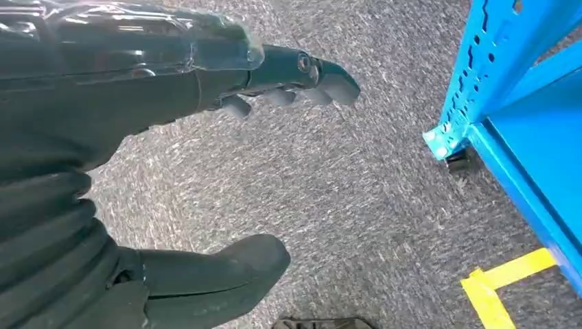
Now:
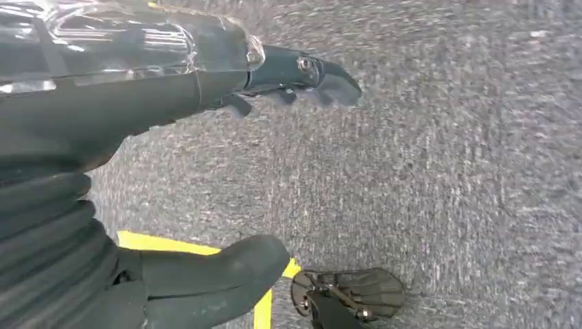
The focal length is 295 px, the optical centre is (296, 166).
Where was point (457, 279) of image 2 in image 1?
out of view
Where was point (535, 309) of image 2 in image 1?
out of view
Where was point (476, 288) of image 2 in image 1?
out of view
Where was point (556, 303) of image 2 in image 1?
out of view
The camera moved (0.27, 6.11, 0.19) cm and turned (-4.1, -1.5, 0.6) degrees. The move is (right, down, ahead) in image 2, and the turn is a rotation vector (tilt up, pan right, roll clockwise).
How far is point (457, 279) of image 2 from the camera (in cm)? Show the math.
Same point in image 1: out of view, so can't triangulate
Depth by eye ~ 51.8 cm
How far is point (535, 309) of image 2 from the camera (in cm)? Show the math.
Same point in image 1: out of view, so can't triangulate
Depth by eye ~ 47.6 cm
